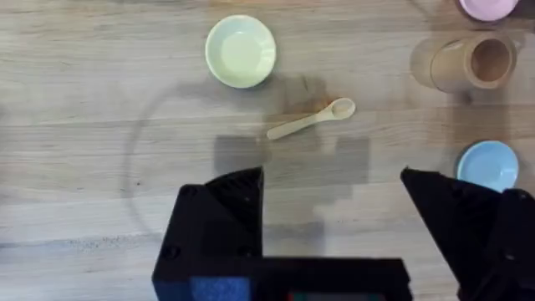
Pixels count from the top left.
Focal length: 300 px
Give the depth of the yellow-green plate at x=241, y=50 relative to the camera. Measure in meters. 0.352 m
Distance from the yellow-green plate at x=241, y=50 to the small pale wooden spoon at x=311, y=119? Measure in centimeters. 11.5 cm
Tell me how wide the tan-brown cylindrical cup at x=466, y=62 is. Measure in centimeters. 5.6 cm
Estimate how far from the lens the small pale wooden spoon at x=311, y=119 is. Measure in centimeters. 36.6 cm
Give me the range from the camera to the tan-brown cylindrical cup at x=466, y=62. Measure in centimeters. 31.8 cm
